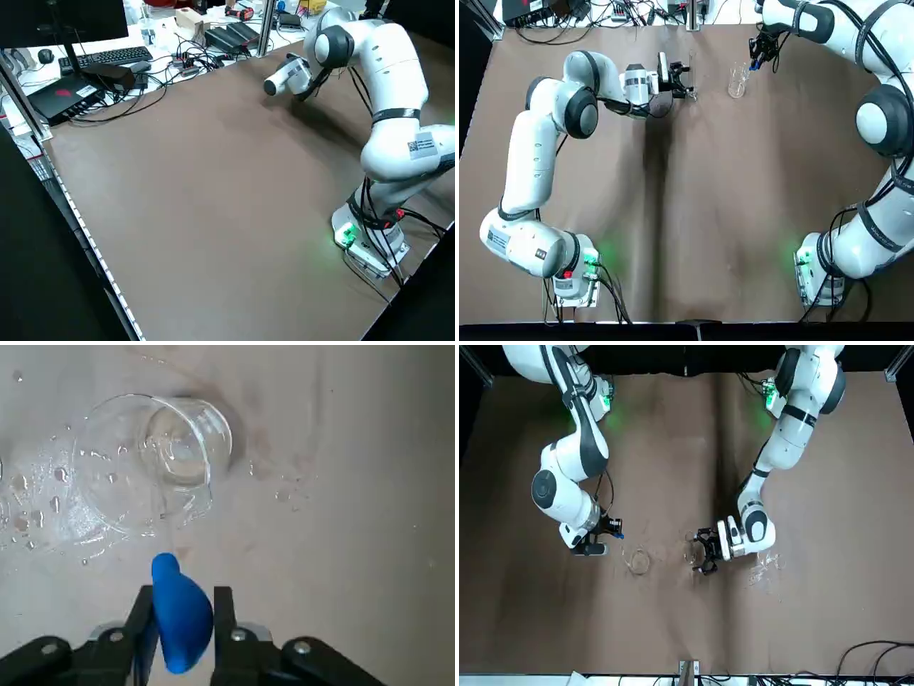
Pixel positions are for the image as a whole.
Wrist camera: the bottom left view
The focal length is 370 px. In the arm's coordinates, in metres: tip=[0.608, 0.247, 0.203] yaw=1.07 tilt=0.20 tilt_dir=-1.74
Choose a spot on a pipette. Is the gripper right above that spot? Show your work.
Pipette: at (181, 614)
Where the gripper would land: (187, 603)
Offset right in the picture ≈ 0.002 m
Offset up in the picture ≈ 0.007 m (measured parallel to the ground, though from here the point appears below the landing spot)
Picture right, in the arm's axes = (cos(yaw), sin(yaw)) = (cos(1.07), sin(1.07)) = (0.480, 0.877)
Picture up, in the arm's axes = (-sin(yaw), cos(yaw)) = (-0.877, 0.480)
Move = offset right × picture right + offset up × picture up = 0.002 × (0.480, 0.877) + 0.007 × (-0.877, 0.480) = (-0.005, 0.005) m
Target = tip + move = (0.608, 0.247) + (-0.005, 0.005) = (0.603, 0.252) m
Distance to move = √((-0.005)² + 0.005²) = 0.007 m
Lined up (within 0.02 m)? 0.007 < 0.02, so yes
